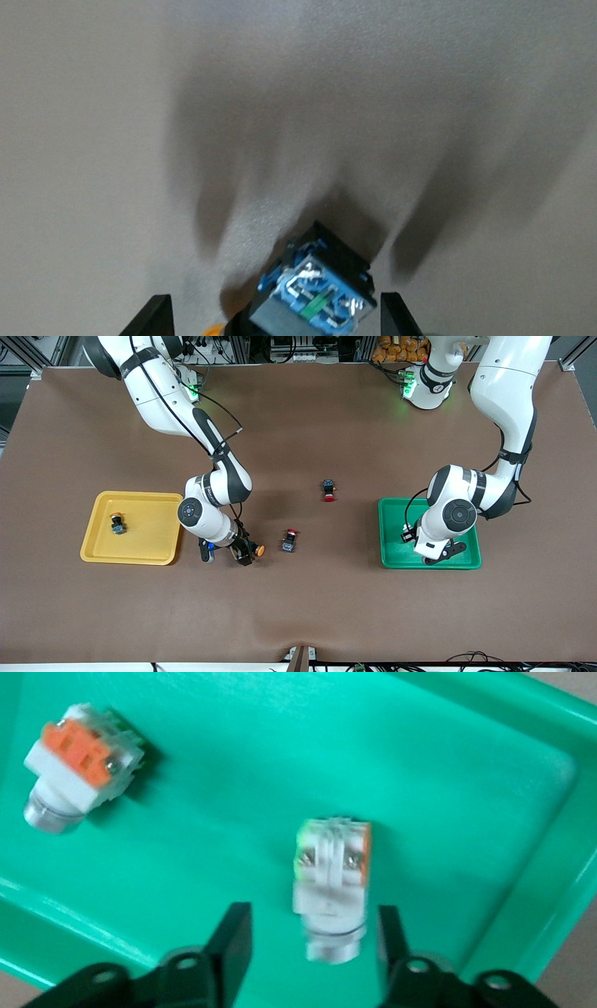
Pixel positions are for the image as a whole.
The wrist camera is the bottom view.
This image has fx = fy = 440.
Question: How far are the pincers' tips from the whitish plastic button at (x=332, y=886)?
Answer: That's about 3.4 centimetres.

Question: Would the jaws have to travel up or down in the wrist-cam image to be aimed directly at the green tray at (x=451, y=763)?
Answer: Up, as the camera sees it.

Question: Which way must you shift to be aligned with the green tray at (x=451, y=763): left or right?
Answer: My answer: right.

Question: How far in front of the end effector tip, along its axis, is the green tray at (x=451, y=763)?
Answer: That'd be 4.6 centimetres.

